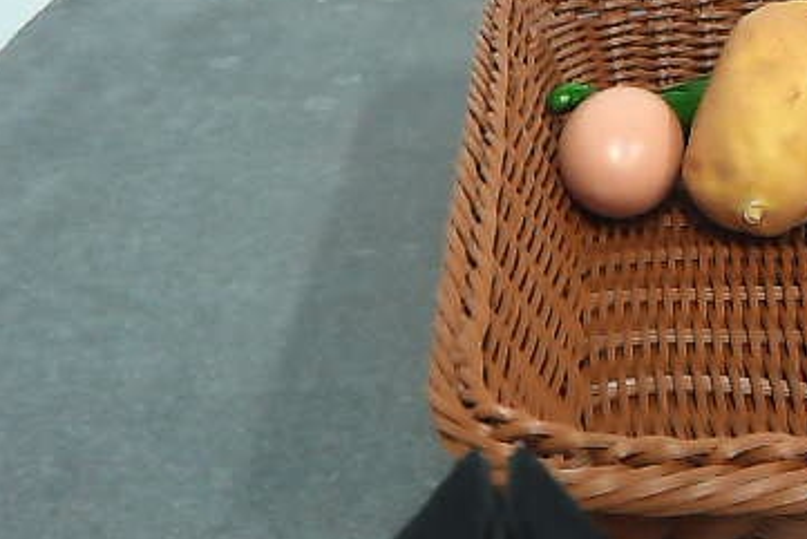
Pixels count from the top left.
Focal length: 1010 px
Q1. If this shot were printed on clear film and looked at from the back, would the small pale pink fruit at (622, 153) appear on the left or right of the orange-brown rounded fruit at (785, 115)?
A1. right

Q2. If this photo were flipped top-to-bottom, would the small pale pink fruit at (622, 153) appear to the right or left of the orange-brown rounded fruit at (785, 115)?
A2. left

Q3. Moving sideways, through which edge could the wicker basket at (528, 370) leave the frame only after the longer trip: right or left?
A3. left

